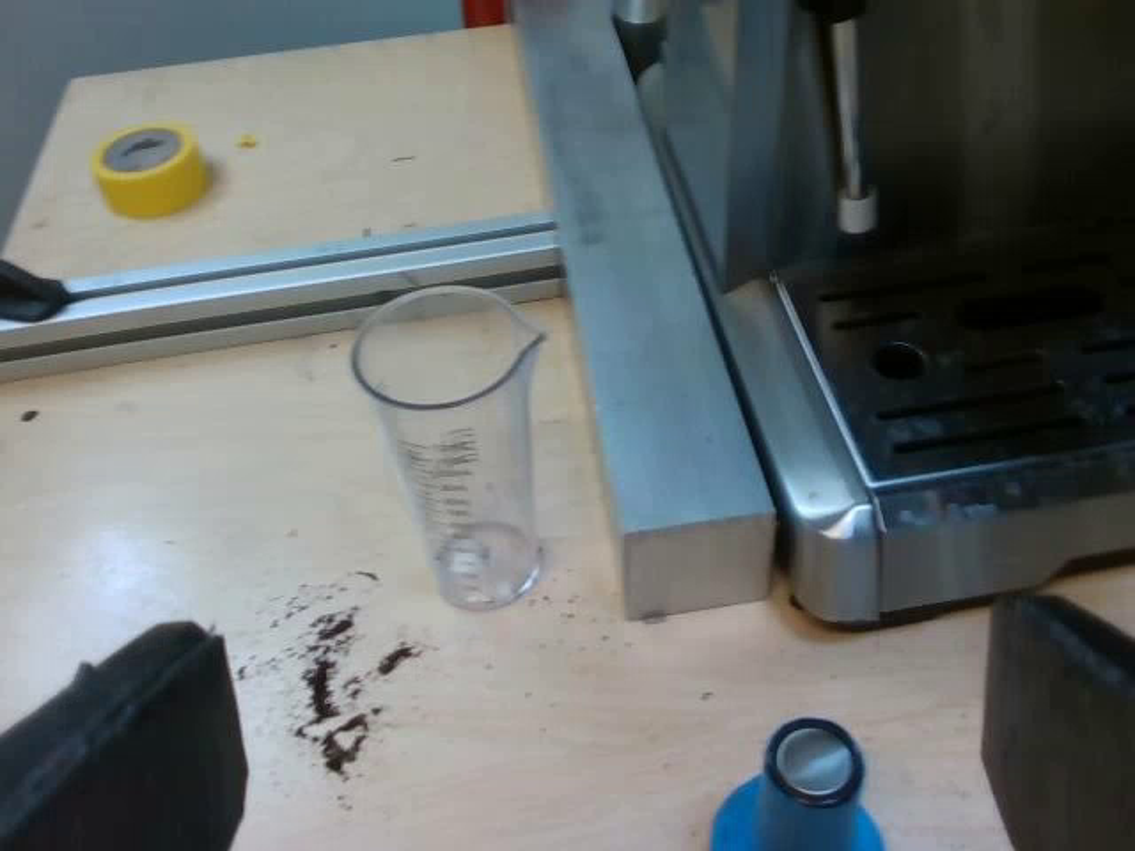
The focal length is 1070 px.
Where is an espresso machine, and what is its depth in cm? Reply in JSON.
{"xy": [923, 266], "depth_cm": 41.8}
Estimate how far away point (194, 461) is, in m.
0.46
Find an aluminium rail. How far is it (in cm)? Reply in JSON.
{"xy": [266, 284], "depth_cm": 49.6}
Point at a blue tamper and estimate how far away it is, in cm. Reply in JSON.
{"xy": [802, 798], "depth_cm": 26.8}
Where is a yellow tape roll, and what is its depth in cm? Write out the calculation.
Location: (151, 169)
Opposite edges: (99, 189), (203, 155)
Size in the image = √((203 - 99)² + (189 - 155)²) = 109 px
Physical size ≈ 5.7 cm
Distance = focal length · physical size / size in the image = 1070 · 5.7 / 109 = 56.0 cm
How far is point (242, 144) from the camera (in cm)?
62.2
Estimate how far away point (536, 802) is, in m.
0.35
